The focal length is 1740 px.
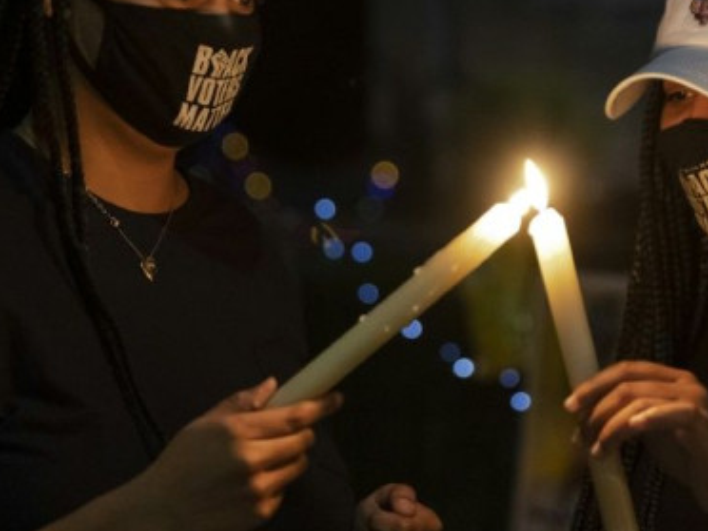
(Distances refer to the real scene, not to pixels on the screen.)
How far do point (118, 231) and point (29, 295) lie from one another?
0.24 metres

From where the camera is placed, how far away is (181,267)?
2.62 meters

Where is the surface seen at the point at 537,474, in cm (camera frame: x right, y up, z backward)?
(59, -67, -556)

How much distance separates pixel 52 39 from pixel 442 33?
24.1ft

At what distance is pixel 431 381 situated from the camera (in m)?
6.10

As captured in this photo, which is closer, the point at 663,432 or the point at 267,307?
the point at 663,432

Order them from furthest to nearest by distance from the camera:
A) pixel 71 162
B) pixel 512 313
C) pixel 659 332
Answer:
pixel 512 313 > pixel 659 332 > pixel 71 162

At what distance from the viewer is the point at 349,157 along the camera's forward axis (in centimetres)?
929

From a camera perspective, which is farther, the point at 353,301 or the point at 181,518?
the point at 353,301

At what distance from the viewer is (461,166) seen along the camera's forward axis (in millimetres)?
8751

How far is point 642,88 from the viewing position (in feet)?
9.95

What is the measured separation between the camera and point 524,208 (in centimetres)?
209

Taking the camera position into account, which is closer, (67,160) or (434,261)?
(434,261)

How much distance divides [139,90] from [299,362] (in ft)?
1.74

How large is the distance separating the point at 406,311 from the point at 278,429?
20 cm

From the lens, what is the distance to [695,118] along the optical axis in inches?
113

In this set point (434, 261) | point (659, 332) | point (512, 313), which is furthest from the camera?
point (512, 313)

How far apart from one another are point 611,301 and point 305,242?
5.44 ft

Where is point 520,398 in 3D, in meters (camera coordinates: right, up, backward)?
(0.57, -0.45, -5.93)

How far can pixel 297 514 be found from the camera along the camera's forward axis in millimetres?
2570

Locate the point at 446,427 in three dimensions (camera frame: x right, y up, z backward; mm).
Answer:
(323, -566, -6105)

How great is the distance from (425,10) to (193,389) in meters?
7.53

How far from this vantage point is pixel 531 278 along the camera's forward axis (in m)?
5.83
